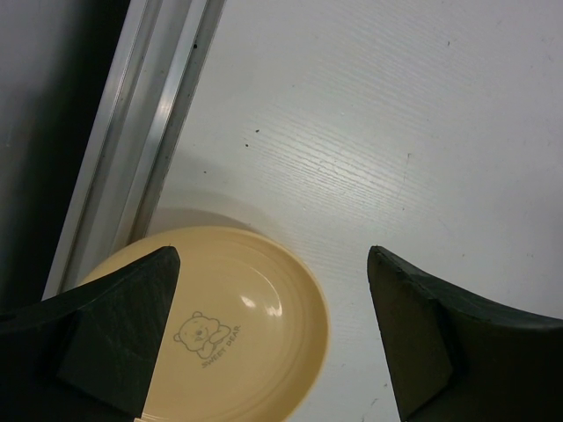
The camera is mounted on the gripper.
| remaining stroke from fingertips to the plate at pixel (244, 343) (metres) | 0.015 |
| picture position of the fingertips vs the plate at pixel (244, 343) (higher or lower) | higher |
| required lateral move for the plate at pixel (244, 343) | left |
